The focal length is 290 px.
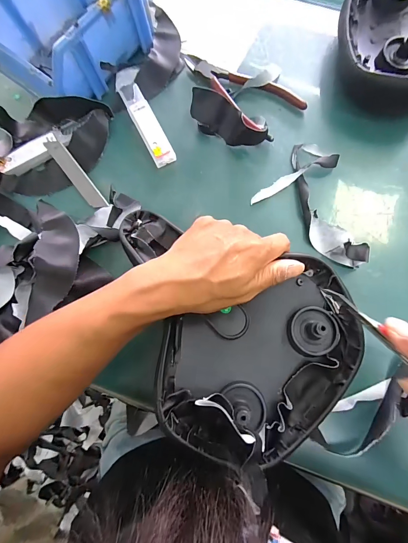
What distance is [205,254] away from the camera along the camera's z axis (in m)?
0.220

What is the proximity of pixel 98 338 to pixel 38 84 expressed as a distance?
309 millimetres

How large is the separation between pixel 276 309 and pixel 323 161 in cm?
17.9

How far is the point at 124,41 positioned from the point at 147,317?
1.137 ft

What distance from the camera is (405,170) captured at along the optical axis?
315 mm

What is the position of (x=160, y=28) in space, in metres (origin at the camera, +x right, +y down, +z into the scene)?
(-0.056, -0.323, 0.374)

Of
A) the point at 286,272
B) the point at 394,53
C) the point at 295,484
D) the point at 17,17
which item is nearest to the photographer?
the point at 286,272

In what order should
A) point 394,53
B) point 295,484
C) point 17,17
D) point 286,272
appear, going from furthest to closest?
point 295,484 > point 17,17 > point 394,53 > point 286,272

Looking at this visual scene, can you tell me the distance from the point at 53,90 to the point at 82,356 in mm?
293

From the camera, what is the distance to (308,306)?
0.248 m

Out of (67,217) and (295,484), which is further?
(295,484)

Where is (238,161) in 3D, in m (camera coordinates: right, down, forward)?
(0.041, -0.132, 0.333)

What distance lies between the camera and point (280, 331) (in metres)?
0.255

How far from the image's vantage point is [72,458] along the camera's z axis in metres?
0.634

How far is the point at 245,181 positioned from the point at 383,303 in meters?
0.200

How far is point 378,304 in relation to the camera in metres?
0.290

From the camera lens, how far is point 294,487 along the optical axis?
18.19 inches

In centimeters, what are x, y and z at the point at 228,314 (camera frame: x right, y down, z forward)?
(2.3, 3.7, 25.3)

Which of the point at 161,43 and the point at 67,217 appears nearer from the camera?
the point at 67,217

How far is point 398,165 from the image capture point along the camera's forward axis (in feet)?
1.042

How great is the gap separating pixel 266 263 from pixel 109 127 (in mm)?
264

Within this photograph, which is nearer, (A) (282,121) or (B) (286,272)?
(B) (286,272)

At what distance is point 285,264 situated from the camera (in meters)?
0.237
